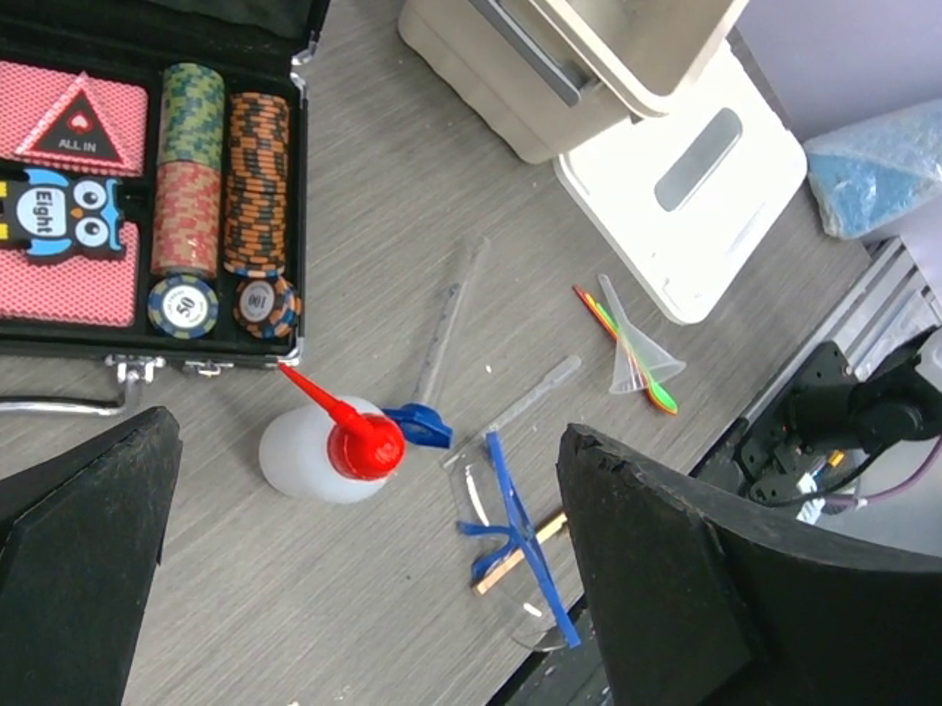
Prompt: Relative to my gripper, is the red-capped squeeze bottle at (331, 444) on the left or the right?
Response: left

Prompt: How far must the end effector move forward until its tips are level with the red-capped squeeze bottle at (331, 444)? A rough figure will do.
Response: approximately 9 centimeters

